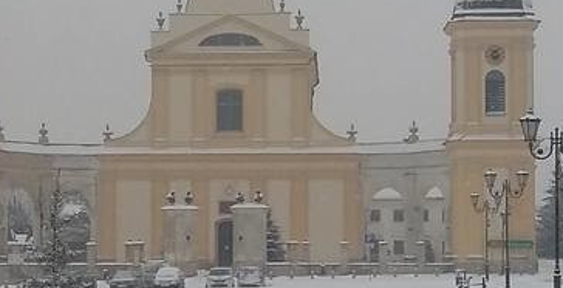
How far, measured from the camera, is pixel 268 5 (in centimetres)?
7185

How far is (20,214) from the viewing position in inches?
2969

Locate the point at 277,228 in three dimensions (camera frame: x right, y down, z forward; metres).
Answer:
(-0.17, 3.66, 69.86)

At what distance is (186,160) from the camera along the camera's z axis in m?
70.6

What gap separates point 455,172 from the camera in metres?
66.6

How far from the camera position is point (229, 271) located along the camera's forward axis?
2207 inches

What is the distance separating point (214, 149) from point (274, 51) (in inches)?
198

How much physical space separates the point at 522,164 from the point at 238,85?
13046 millimetres

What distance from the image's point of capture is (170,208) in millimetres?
64132

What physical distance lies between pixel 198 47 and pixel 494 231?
615 inches

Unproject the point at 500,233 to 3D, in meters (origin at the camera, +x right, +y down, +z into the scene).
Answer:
(8.71, 3.55, 64.84)

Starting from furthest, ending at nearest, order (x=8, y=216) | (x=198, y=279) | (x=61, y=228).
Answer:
1. (x=8, y=216)
2. (x=198, y=279)
3. (x=61, y=228)

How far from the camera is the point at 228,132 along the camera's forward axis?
234 feet

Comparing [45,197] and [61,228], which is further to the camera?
[45,197]

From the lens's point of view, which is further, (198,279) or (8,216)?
(8,216)

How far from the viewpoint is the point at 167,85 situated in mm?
71051

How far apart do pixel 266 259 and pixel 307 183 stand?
24.5 ft

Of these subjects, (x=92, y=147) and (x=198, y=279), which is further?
(x=92, y=147)

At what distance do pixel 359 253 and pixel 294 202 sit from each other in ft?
11.7

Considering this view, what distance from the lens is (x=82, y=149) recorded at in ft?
252

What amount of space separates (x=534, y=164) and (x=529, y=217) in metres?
2.80

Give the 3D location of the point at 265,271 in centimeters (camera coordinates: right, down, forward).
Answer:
(-61, 477, 6014)

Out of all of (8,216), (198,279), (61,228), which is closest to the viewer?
(61,228)
